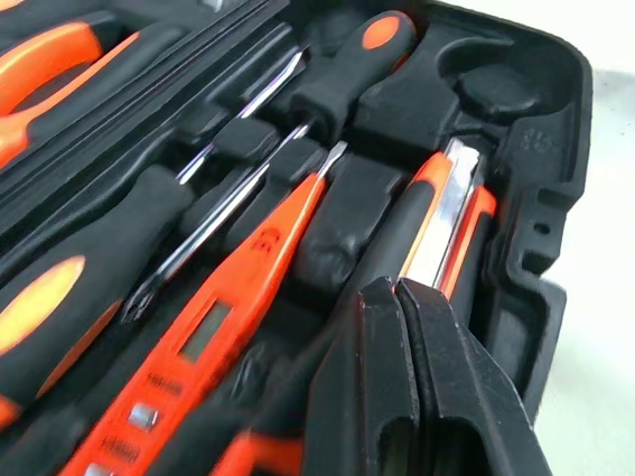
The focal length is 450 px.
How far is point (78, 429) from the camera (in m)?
0.093
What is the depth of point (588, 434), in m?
0.117
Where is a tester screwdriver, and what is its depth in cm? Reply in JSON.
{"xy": [56, 307], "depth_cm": 10.5}
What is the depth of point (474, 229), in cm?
13.6
